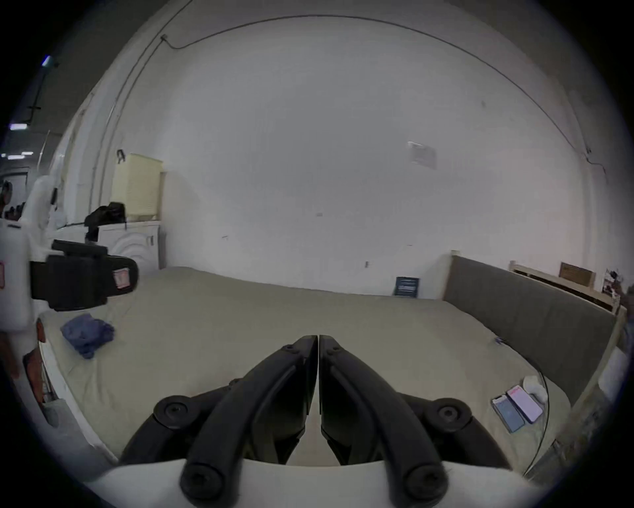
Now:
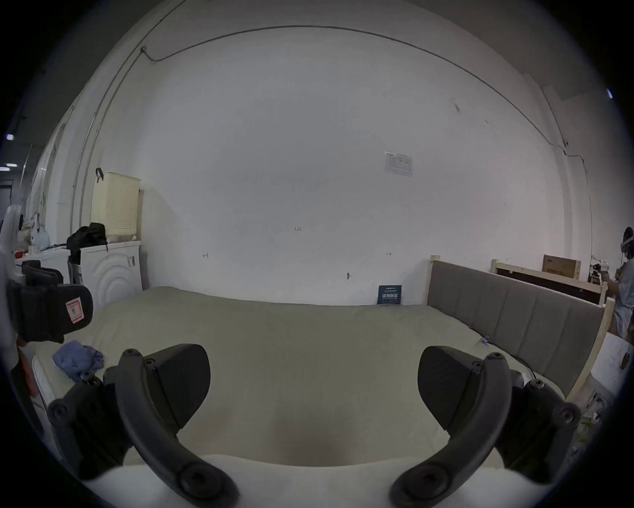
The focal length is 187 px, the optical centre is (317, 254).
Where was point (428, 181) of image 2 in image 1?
[451, 174]
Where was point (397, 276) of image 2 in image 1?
[415, 269]
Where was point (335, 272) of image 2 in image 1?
[354, 260]
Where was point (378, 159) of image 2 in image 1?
[402, 149]
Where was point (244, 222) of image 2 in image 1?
[266, 205]
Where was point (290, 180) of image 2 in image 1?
[313, 166]
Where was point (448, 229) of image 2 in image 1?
[469, 225]
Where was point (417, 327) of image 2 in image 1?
[433, 321]
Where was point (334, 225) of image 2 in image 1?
[355, 213]
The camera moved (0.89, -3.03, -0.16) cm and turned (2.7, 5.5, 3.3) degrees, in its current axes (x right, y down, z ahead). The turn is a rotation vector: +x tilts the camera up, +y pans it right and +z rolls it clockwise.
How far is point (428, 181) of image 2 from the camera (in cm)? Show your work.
In image 1: (451, 174)
Lens distortion: too large to triangulate
Depth: about 115.1 cm
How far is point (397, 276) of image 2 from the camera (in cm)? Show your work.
In image 1: (415, 269)
Lens distortion: too large to triangulate
Depth: about 120.1 cm
